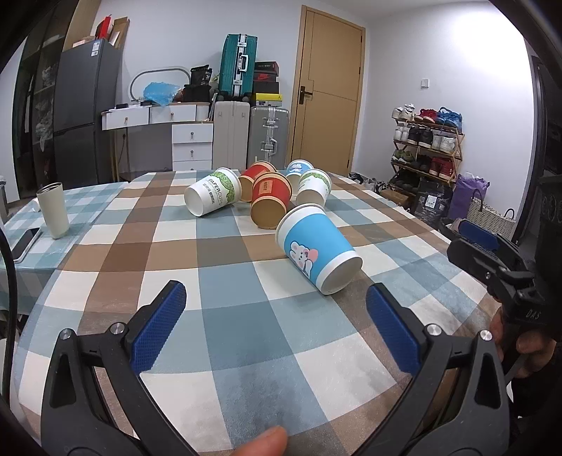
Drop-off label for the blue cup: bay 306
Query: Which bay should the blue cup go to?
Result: The blue cup should go to bay 306.
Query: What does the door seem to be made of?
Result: Wood
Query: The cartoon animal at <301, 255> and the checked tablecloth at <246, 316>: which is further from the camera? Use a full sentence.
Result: Of the cartoon animal at <301, 255> and the checked tablecloth at <246, 316>, the more distant from the viewpoint is the cartoon animal.
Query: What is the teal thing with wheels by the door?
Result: It is a suitcase.
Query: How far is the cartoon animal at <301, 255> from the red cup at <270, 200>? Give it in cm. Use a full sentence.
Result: Measured point to point, the cartoon animal at <301, 255> and the red cup at <270, 200> are 12.9 cm apart.
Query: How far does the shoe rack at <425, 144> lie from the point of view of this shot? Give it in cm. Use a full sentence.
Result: The z-distance from the camera to the shoe rack at <425, 144> is 156.3 cm.
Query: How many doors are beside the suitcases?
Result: There is one door.
